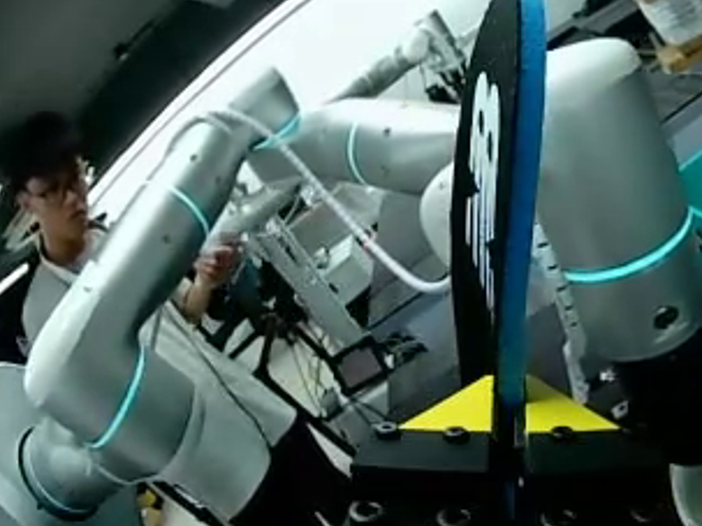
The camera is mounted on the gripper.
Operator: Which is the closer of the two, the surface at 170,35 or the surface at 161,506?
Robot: The surface at 161,506 is closer.
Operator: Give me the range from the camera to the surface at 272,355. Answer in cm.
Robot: Somewhere near 440 cm.
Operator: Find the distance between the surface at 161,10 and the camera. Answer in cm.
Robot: 437 cm.
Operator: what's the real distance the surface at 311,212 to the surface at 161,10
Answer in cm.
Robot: ~269 cm
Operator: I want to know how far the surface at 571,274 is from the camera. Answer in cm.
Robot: Close to 26 cm.
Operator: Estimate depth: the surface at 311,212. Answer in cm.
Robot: The surface at 311,212 sits about 456 cm away.
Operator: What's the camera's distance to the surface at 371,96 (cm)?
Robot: It's roughly 157 cm from the lens.
